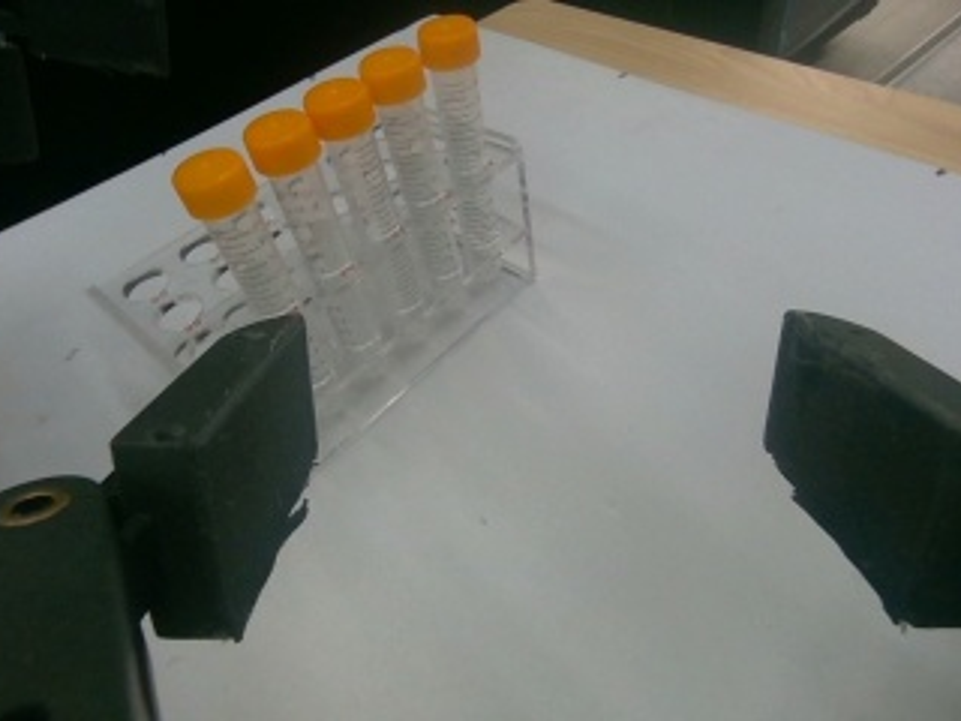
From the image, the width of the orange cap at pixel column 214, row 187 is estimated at 1.9 cm.
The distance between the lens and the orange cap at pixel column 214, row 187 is 17.8 cm.
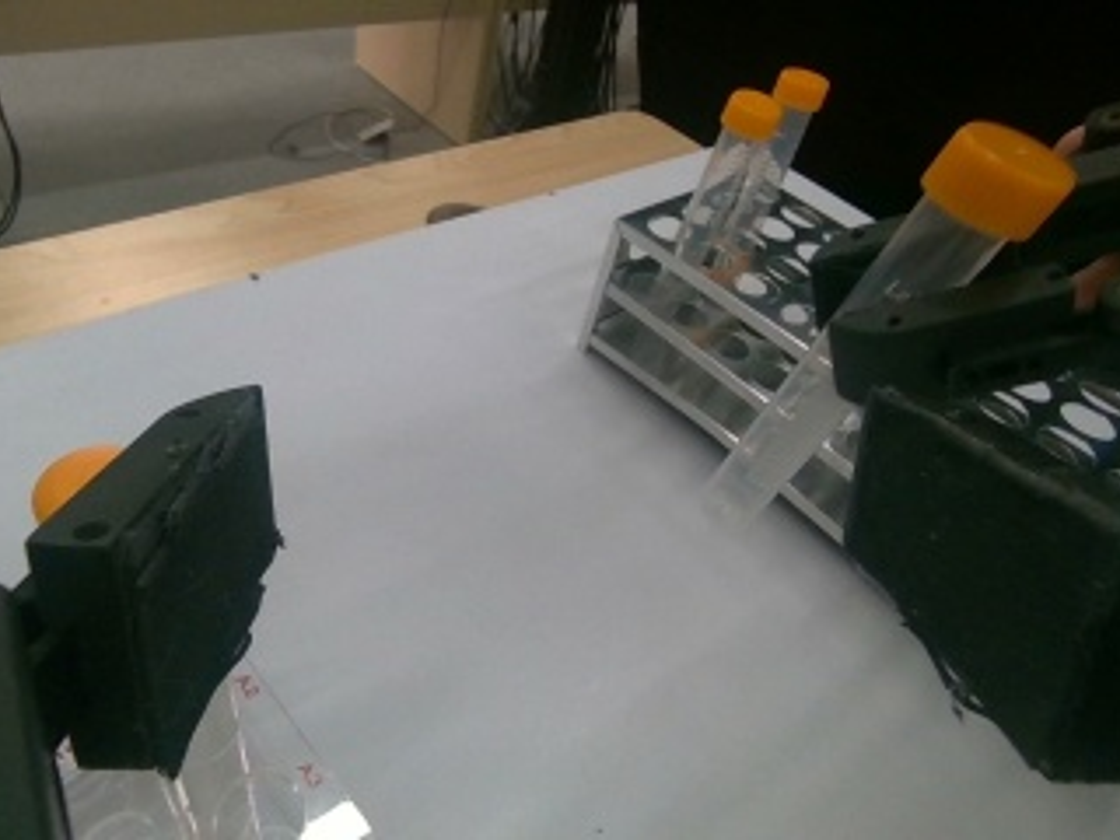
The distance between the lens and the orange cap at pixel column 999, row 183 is 12.5 cm.
